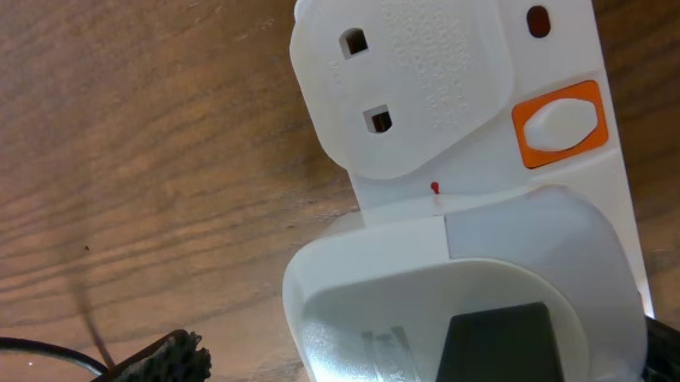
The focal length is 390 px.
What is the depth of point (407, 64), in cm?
8.9
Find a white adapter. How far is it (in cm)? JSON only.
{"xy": [452, 79], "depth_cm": 8.8}
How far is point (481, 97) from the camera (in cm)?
8.7
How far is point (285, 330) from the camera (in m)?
0.153
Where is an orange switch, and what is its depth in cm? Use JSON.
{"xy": [552, 114], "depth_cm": 8.9}
